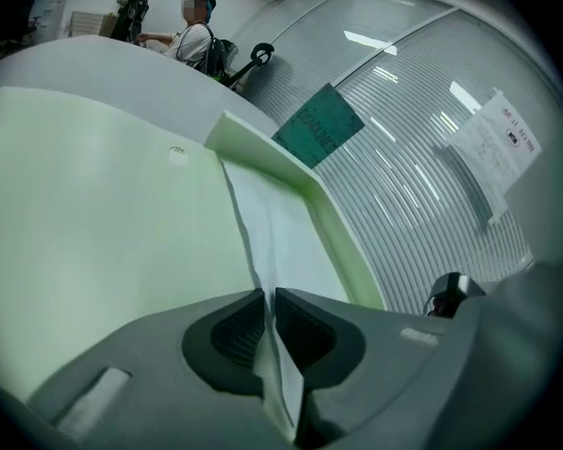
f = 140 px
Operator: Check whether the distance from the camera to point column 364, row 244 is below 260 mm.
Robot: No.
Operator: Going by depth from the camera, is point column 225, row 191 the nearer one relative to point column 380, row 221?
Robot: Yes.
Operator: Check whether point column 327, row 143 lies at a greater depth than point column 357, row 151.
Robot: No.
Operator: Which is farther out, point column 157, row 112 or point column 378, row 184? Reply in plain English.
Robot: Point column 378, row 184 is farther.
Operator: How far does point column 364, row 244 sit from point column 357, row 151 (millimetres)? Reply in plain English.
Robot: ~372 mm
